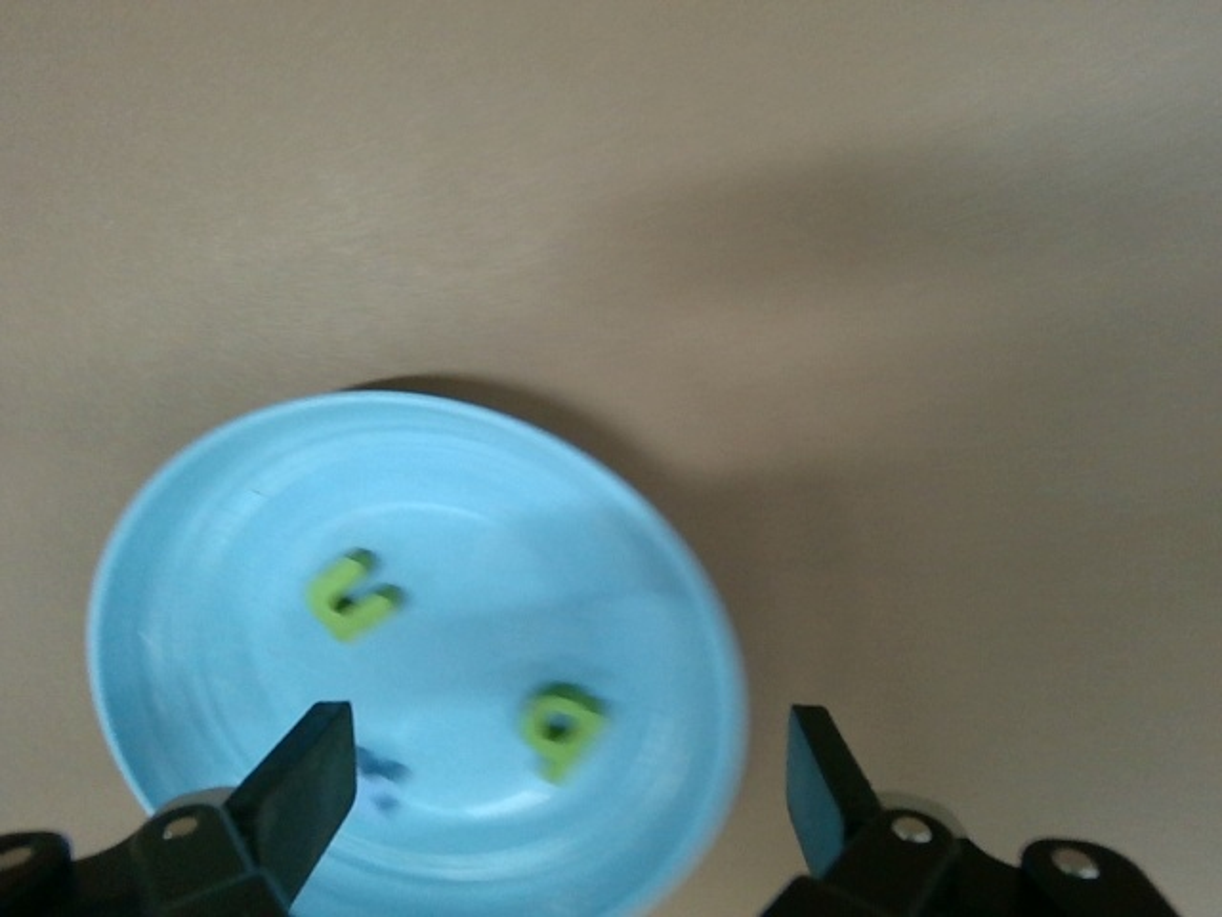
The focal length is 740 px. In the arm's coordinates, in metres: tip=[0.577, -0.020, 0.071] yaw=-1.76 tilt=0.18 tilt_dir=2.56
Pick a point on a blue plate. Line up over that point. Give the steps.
Blue plate: at (413, 558)
Where the gripper would land: (599, 607)
Gap right in the picture: about -0.059 m
Gap up in the picture: about 0.015 m
Picture right, in the arm's axes = (cos(yaw), sin(yaw)) = (cos(-1.76), sin(-1.76)) = (-0.188, -0.982)
Picture up, in the arm's axes = (-sin(yaw), cos(yaw)) = (0.982, -0.188)
Move = gap right * picture right + gap up * picture up = -0.059 * (-0.188, -0.982) + 0.015 * (0.982, -0.188) = (0.026, 0.055) m
Target = tip + move = (0.577, -0.020) + (0.026, 0.055) = (0.603, 0.035) m
Length of the move = sqrt(0.026^2 + 0.055^2) = 0.061 m
Lined up already (within 0.02 m)? 0.061 >= 0.02, so no
